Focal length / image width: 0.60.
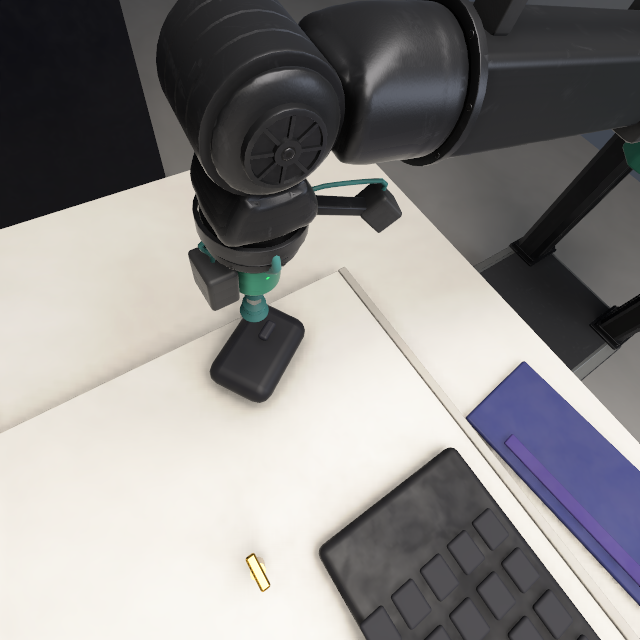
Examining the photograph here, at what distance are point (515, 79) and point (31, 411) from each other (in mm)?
523

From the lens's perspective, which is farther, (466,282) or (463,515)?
(466,282)

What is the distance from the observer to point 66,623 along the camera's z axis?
0.329 metres

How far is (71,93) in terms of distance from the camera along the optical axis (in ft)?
3.740

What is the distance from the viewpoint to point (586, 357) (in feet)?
3.804

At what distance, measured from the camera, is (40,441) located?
391 millimetres

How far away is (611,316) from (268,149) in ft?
4.419

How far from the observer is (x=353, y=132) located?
0.581 ft

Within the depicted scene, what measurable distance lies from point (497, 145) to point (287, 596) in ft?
1.328

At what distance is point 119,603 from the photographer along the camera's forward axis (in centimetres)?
34.0

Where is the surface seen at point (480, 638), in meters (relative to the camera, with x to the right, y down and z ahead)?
(0.139, 0.275, 0.339)

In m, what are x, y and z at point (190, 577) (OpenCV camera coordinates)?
(-0.117, 0.233, 0.355)

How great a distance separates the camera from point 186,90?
0.150 m

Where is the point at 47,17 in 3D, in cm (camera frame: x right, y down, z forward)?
(-68.1, -75.6, 98.1)

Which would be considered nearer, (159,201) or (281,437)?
(281,437)

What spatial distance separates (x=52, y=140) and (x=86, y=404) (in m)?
1.175

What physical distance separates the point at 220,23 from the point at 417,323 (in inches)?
17.90

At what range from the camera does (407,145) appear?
0.199m

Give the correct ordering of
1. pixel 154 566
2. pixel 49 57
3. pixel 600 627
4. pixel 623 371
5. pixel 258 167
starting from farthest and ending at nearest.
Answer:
pixel 623 371, pixel 49 57, pixel 600 627, pixel 154 566, pixel 258 167

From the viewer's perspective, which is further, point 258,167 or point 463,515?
point 463,515

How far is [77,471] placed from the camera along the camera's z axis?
1.256 ft

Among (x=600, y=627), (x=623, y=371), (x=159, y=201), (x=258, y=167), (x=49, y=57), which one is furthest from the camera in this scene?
(x=623, y=371)

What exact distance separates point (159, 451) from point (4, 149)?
4.096 feet
